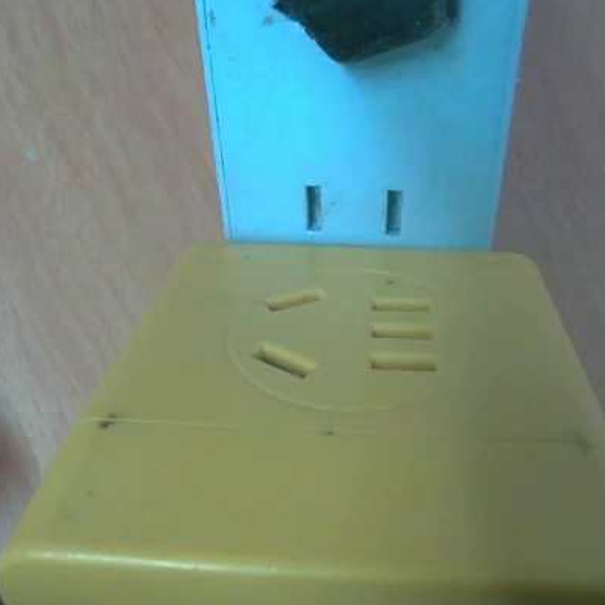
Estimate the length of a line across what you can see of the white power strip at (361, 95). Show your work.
True size ≈ 4.3 cm
Endpoints: (209, 95), (513, 95)
Size in the image = 513 - 209 = 304 px
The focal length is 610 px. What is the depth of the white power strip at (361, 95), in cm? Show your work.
Depth = focal length * true size / size in the image = 610 * 4.3 / 304 = 8.6 cm
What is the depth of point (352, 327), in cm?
7.7
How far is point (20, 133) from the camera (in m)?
0.214
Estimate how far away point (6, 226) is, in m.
0.209
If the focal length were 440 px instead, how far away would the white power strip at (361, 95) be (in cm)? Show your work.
Depth = focal length * true size / size in the image = 440 * 4.3 / 304 = 6.2 cm
